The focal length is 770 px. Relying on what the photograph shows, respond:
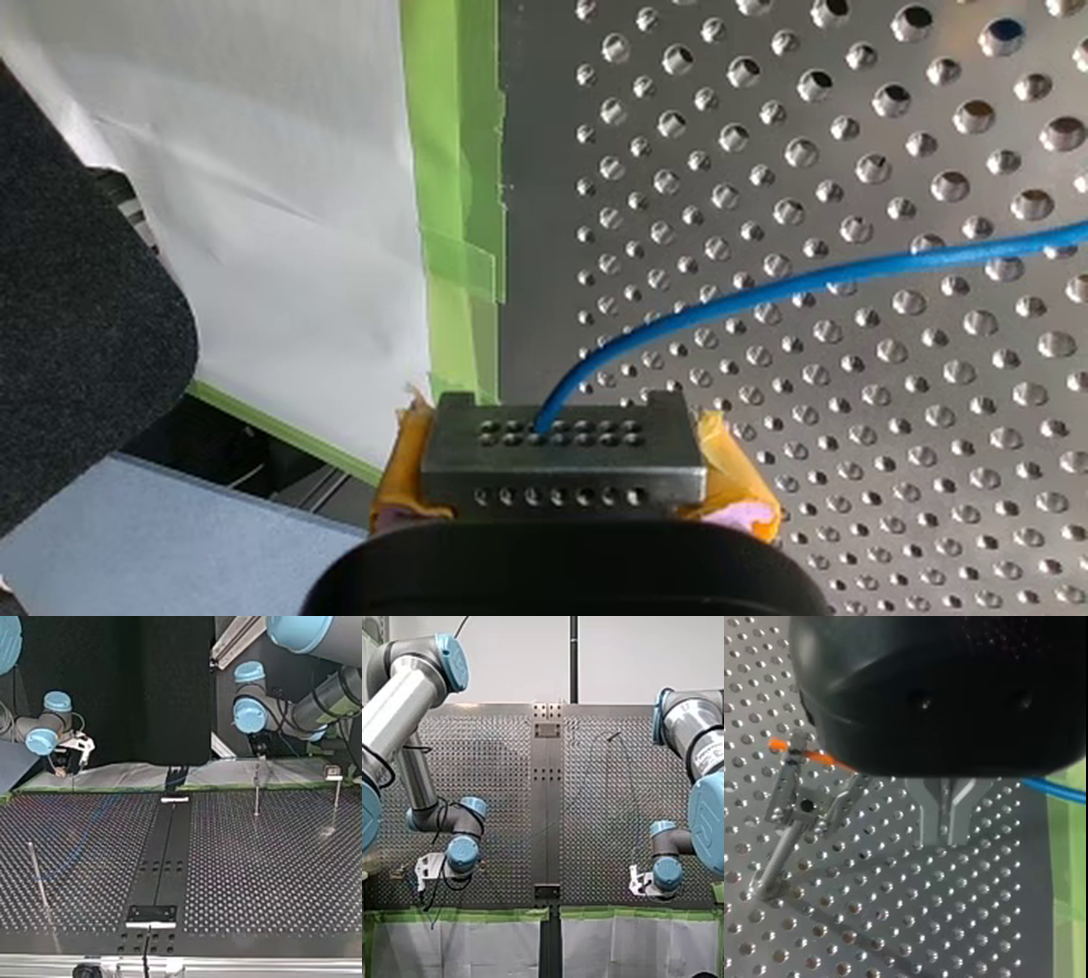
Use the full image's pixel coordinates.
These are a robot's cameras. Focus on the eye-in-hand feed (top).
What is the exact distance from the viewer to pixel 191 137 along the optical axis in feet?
1.351

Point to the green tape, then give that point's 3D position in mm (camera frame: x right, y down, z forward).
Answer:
[458,194], at (-36, -54, 308)

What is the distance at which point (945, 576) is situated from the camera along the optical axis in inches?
11.61

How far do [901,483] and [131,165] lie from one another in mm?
462

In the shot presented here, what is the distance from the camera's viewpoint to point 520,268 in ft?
1.034

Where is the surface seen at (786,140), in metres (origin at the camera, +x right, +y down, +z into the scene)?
(0.069, -0.055, 0.224)

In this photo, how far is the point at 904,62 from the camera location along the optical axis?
19.7 centimetres

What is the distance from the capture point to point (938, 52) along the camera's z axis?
0.191 metres

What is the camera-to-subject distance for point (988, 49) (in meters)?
0.185

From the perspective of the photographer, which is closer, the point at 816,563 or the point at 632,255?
the point at 632,255

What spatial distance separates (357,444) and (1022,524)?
0.368 metres

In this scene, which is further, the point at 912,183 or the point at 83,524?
the point at 83,524

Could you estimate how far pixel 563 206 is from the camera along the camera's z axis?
28.3cm

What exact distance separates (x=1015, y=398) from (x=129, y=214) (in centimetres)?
52.6

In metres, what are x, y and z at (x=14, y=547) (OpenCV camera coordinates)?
(-0.471, 0.193, 0.682)

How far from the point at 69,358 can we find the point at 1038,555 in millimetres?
538

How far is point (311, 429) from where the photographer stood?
0.520 m

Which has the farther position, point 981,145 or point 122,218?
point 122,218

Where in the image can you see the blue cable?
[793,283]
